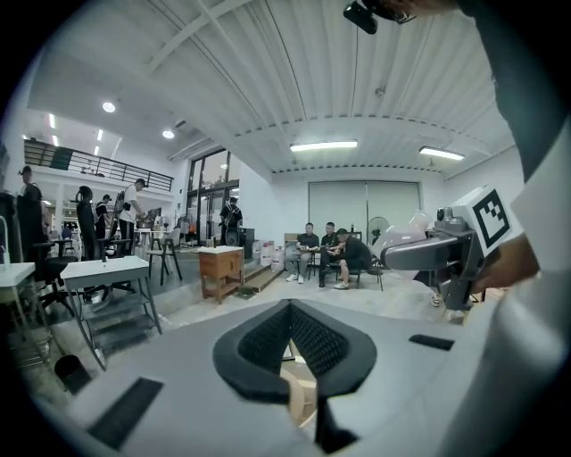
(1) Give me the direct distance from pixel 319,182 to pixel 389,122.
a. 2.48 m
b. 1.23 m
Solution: a
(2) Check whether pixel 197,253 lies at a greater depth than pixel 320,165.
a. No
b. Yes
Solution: b
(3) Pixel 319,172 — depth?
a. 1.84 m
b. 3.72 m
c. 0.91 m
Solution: b
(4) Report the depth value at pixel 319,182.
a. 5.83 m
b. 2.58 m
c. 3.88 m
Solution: c
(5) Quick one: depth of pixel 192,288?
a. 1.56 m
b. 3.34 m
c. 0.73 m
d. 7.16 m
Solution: a
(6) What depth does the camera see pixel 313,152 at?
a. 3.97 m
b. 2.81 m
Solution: b
